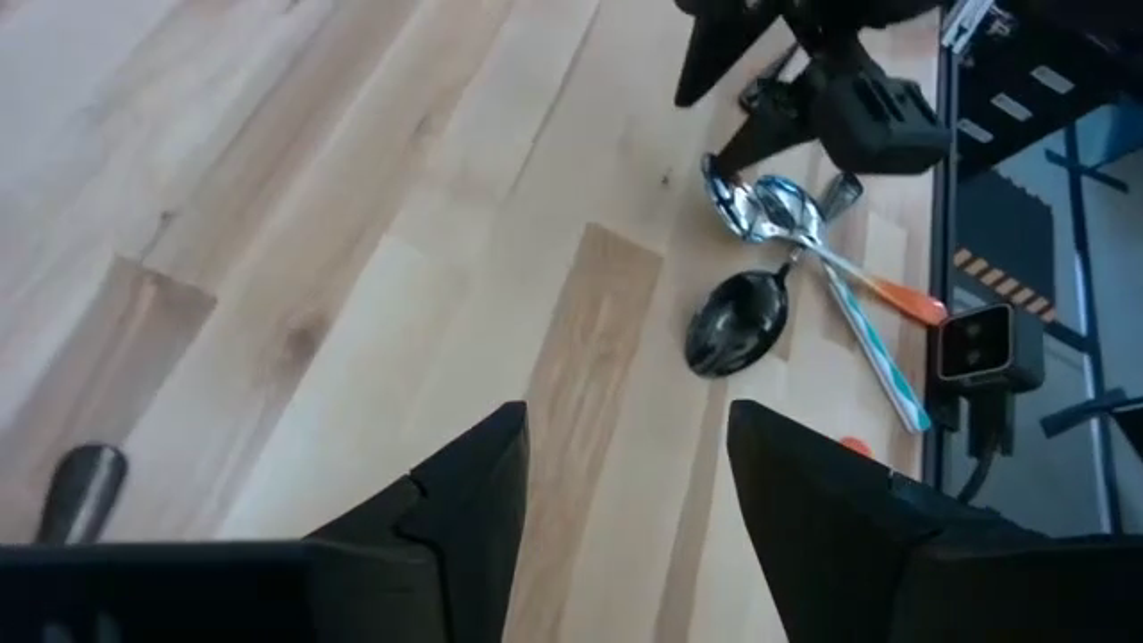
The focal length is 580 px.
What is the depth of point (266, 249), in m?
0.247
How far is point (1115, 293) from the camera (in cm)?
199.6
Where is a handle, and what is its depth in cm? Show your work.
Position in the image: (911, 409)
Edges: (827, 265), (922, 430)
Apparent size = √((922 − 827)² + (430 − 265)²) = 190 px
True size ≈ 11.0 cm
Distance = focal length × true size / apparent size = 580 × 11.0 / 190 = 33.6 cm
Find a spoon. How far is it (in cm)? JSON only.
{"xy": [768, 211], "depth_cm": 34.5}
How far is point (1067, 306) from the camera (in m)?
1.875
